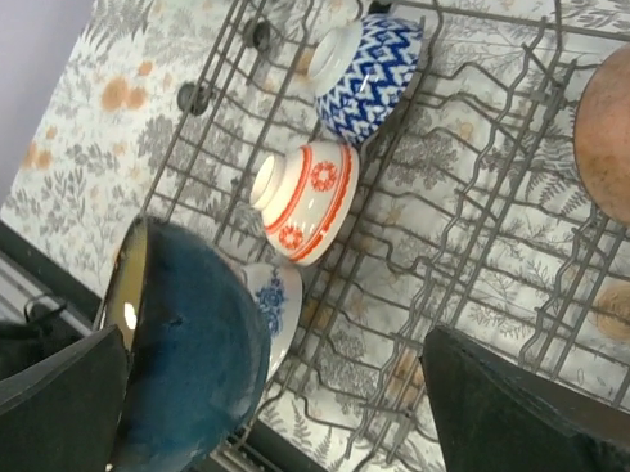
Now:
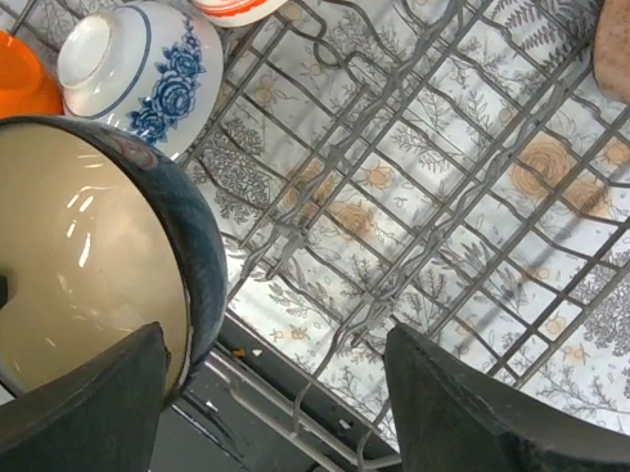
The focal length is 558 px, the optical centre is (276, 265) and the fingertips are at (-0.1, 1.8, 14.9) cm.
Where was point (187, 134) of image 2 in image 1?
[281, 348]
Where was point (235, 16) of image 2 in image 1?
[305, 257]
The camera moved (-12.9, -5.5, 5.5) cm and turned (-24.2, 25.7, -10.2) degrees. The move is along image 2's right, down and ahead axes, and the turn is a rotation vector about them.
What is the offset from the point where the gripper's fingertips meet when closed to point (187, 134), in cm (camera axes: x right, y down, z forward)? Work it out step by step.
Match in image 1: (281, 348)
Lens distortion: small
Corrected for the turn = (281, 348) rotated by (24.2, -25.7, 10.2) degrees = (13, 74)
Disparity in x = 13 − 187 = -174 px
Pixels from centre = 13 − 276 = -263 px
Depth = (focal length × move right − pixels from centre × move ahead) / disparity = (558 × (-12.9) − (-263) × 5.5) / (-174) = (-7198.2 − (-1446.5)) / (-174) = -5751.7 / (-174) = 33.1 cm
Right of the camera = (x − centre x) × depth / focal length = (187 − 276) × 33.1 / 558 = -5.3 cm
Down from the camera = (y − centre y) × depth / focal length = (134 − 265) × 33.1 / 558 = -7.8 cm
Offset = (right, down, depth) − fingertips = (-5.3, -7.8, 33.1) − (-0.1, 1.8, 14.9) = (-5.2, -9.6, 18.2) cm
If I closed now, would that point be between the fingertips? no
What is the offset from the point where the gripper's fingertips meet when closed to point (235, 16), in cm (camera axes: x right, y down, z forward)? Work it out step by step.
Match in image 1: (305, 257)
Lens distortion: small
Corrected for the turn = (305, 257) rotated by (24.2, -25.7, 10.2) degrees = (54, -30)
Disparity in x = 54 − 235 = -181 px
Pixels from centre = 54 − 276 = -222 px
Depth = (focal length × move right − pixels from centre × move ahead) / disparity = (558 × (-12.9) − (-222) × 5.5) / (-181) = (-7198.2 − (-1221)) / (-181) = -5977.2 / (-181) = 33.0 cm
Right of the camera = (x − centre x) × depth / focal length = (235 − 276) × 33.0 / 558 = -2.4 cm
Down from the camera = (y − centre y) × depth / focal length = (16 − 265) × 33.0 / 558 = -14.7 cm
Offset = (right, down, depth) − fingertips = (-2.4, -14.7, 33.0) − (-0.1, 1.8, 14.9) = (-2.3, -16.5, 18.1) cm
If I closed now, would that point be between the fingertips? no
